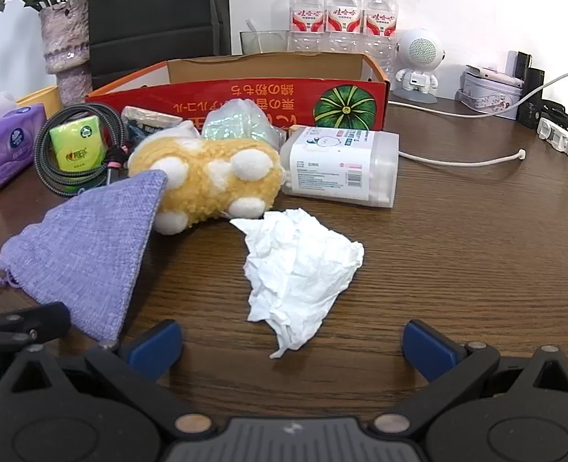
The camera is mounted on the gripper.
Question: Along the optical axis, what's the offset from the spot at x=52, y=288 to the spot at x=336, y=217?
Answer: approx. 67 mm

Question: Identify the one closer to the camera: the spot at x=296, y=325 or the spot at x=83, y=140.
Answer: the spot at x=296, y=325

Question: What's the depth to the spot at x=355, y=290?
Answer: approx. 183 mm

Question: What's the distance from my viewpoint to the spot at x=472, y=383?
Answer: approx. 63 mm

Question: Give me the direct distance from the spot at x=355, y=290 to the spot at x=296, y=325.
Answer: approx. 52 mm

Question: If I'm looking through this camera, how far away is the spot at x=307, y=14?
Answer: approx. 498 mm

